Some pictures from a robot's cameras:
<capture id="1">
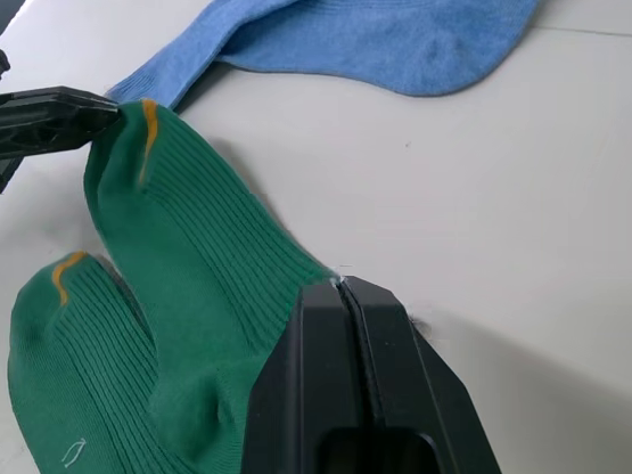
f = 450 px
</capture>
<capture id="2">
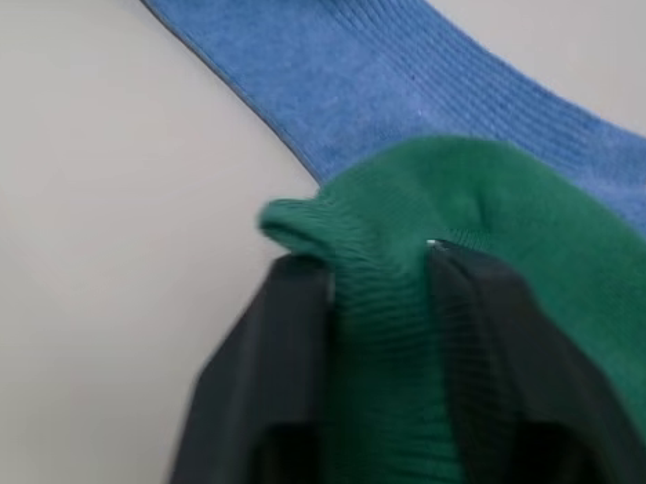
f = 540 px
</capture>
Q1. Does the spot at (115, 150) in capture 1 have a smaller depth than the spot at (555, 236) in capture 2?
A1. nope

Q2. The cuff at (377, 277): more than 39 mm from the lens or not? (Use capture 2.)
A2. yep

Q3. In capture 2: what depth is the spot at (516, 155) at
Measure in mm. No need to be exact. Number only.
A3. 121

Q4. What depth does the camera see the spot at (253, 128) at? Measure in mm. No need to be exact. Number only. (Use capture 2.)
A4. 131

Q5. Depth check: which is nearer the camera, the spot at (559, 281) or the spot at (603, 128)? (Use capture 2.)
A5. spot at (559, 281)

